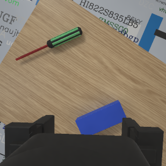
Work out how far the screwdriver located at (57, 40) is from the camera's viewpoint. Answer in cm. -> 24.9 centimetres.
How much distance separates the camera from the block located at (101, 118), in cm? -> 23.1 centimetres.
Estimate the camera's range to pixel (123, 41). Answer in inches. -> 9.7 inches.
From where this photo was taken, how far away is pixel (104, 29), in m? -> 0.252 metres.
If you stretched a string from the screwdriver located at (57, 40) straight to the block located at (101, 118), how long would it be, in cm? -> 16.4 centimetres.
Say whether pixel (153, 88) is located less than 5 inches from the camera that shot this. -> No.
